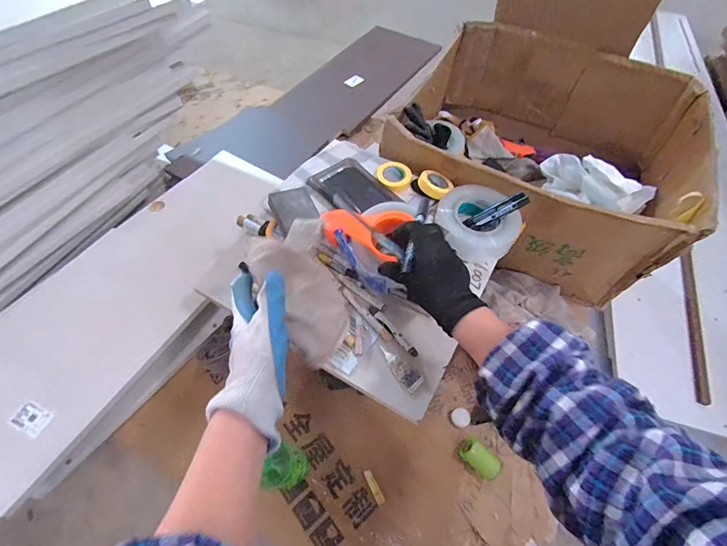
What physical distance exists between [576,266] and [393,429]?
0.47 metres

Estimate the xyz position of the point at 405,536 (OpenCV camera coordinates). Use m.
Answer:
(0.068, 0.426, 0.602)

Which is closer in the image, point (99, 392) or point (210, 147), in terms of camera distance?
point (99, 392)

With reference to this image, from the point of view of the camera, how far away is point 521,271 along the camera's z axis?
821 mm

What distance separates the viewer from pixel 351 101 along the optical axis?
3.936 ft

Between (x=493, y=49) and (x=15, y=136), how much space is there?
1016mm

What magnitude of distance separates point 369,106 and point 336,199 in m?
0.70

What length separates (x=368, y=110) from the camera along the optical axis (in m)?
1.23

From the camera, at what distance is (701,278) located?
110.9 centimetres

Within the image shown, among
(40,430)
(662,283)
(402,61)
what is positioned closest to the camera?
(40,430)

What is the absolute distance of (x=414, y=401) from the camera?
511mm

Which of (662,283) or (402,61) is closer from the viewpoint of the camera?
(662,283)

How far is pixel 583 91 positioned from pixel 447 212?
0.58 m

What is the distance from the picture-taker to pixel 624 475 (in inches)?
10.99

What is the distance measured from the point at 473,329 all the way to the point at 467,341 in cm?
1.3

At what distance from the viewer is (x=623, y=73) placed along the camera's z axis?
830 millimetres

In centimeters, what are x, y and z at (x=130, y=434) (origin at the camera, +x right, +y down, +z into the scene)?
(-41.1, 28.5, 65.8)

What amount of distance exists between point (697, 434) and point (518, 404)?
37.95 inches

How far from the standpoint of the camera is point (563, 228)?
2.184 ft

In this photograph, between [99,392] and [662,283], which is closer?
[99,392]

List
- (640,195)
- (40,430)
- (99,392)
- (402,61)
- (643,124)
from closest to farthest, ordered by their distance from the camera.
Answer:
(40,430), (99,392), (640,195), (643,124), (402,61)

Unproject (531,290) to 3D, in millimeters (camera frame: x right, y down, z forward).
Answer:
(368, 37, 815)

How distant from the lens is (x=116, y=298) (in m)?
0.72
